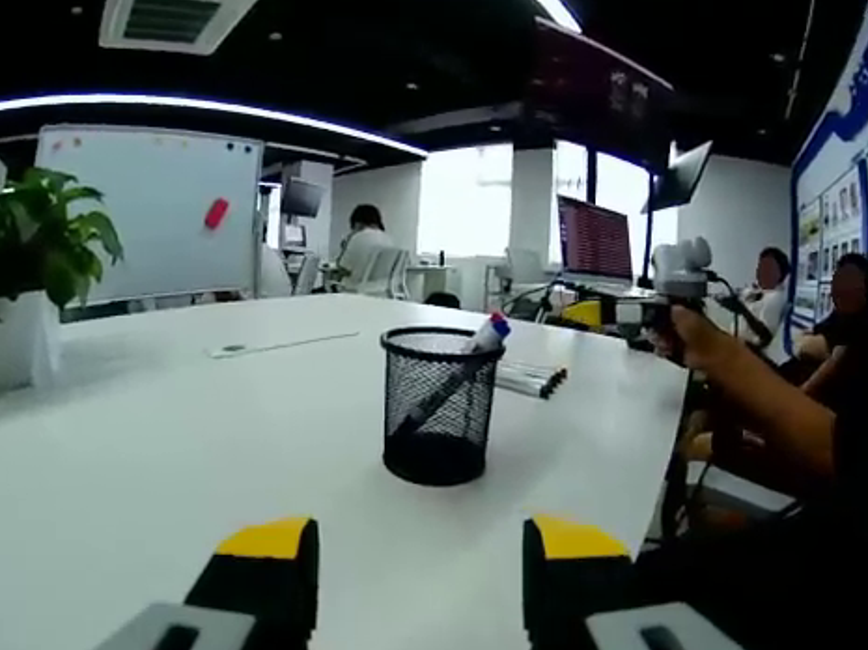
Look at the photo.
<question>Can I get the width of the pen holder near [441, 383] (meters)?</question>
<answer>0.073m</answer>
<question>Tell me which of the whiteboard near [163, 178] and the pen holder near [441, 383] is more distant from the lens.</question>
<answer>The whiteboard</answer>
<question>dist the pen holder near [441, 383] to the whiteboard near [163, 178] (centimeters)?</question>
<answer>133.5cm</answer>
